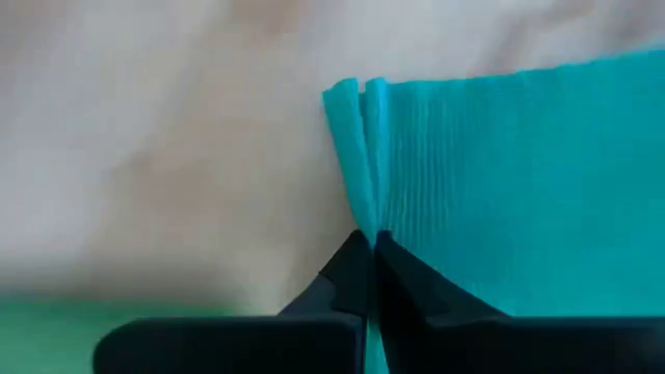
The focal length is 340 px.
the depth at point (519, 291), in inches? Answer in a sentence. In this image, the depth of point (519, 291) is roughly 4.2 in.
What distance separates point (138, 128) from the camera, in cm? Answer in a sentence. Point (138, 128) appears at a camera distance of 11.5 cm.
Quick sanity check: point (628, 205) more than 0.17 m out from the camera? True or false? false
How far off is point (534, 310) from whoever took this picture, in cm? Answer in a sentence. In camera coordinates, point (534, 310) has a depth of 10.6 cm.
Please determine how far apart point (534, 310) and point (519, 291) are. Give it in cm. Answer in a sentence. distance from point (534, 310) to point (519, 291) is roughly 0.8 cm
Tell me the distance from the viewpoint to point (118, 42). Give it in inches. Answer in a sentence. The distance from the camera to point (118, 42) is 4.6 in.
